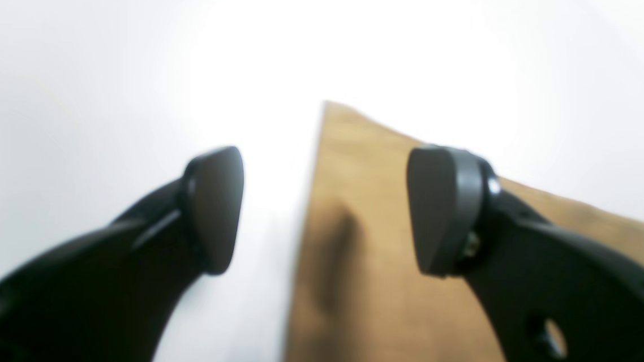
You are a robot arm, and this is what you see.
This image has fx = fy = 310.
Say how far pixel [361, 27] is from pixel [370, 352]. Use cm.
18.3 cm

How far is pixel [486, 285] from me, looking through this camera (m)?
0.076 m

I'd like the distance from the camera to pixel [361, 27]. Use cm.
18.4 cm

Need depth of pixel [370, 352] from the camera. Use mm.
160 mm

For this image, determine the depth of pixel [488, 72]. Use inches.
8.0 in

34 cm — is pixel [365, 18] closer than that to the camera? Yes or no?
yes

